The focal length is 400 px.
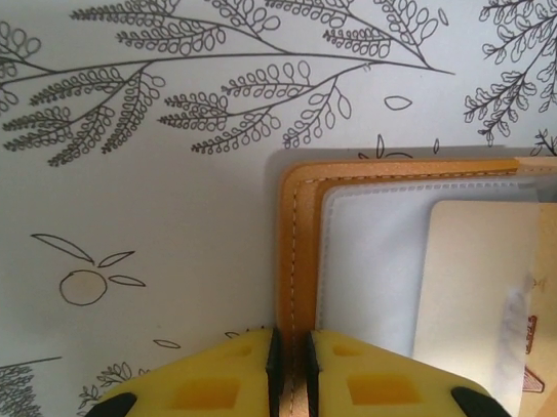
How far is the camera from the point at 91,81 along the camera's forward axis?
0.07m

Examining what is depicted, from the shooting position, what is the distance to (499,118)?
3.68 inches

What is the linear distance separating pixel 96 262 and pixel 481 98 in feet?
0.30

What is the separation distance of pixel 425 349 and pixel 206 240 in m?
0.06

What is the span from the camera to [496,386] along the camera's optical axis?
0.10 meters

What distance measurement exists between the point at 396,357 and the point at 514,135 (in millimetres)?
62

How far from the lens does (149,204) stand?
3.12 inches

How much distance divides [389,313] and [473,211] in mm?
30

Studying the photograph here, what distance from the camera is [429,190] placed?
8.9cm

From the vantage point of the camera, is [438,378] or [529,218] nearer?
[438,378]

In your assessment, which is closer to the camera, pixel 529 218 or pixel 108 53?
pixel 108 53

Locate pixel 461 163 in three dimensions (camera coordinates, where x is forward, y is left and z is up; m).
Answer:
(0.090, -0.042, 0.010)

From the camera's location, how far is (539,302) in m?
0.10

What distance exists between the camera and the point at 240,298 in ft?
0.29

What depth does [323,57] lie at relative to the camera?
0.08 metres

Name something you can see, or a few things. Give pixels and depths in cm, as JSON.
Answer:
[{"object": "card holder", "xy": [301, 221], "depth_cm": 8.5}, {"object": "table", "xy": [138, 211], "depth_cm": 7.9}]

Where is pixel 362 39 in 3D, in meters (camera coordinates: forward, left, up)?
(0.081, -0.017, 0.035)
